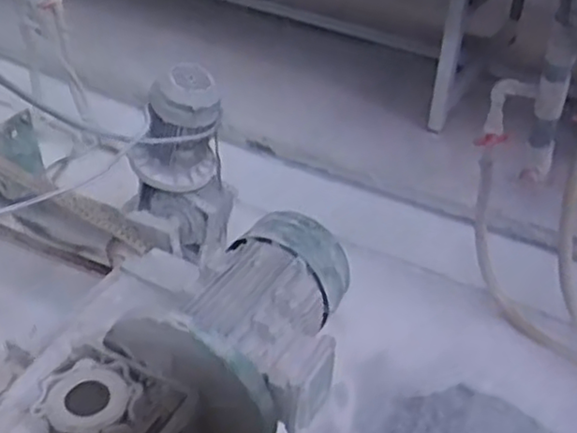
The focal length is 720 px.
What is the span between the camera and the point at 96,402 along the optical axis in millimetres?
663

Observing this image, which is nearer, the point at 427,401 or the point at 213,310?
the point at 213,310

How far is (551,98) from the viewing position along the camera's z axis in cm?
134.8

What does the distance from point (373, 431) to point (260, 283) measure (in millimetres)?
934

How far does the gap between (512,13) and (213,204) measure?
53.35 inches

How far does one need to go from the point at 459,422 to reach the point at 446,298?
0.922ft

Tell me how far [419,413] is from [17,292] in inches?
40.05

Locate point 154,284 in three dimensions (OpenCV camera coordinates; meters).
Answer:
(-0.223, 0.113, 1.208)

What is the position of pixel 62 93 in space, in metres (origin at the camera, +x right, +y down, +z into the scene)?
(-0.710, -0.387, 2.292)

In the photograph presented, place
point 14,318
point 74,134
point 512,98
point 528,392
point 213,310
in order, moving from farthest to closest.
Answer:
point 74,134 > point 14,318 > point 528,392 > point 512,98 > point 213,310

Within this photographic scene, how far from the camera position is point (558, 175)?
1503 mm

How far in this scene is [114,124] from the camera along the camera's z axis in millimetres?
2263

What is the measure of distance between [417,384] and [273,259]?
1.067 m

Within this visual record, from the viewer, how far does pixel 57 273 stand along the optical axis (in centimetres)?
177.8

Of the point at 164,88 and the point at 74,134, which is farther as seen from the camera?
the point at 74,134

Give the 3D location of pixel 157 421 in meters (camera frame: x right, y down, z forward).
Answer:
(-0.119, 0.187, 0.665)

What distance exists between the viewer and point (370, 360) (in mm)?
1792

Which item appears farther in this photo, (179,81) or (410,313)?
(410,313)

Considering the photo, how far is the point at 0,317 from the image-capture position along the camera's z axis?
1.830 meters

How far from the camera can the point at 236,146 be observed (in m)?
2.482

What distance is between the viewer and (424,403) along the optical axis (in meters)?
1.656

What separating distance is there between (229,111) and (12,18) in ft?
2.400

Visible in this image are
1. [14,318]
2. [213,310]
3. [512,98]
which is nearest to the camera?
[213,310]
